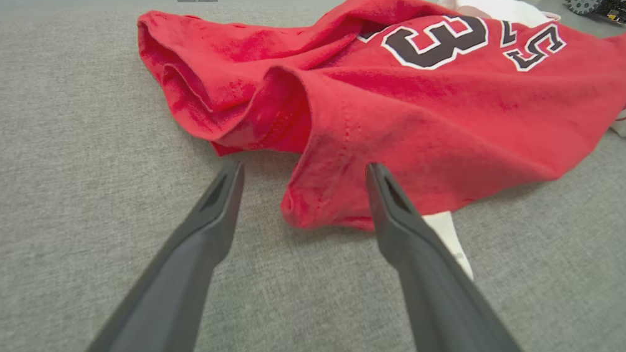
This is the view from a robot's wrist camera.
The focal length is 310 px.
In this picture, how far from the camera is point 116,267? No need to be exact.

109 mm

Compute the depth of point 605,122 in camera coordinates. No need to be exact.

196 mm

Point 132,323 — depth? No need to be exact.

56 mm

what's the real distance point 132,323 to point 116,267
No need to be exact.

66 mm

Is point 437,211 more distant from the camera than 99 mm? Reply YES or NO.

YES

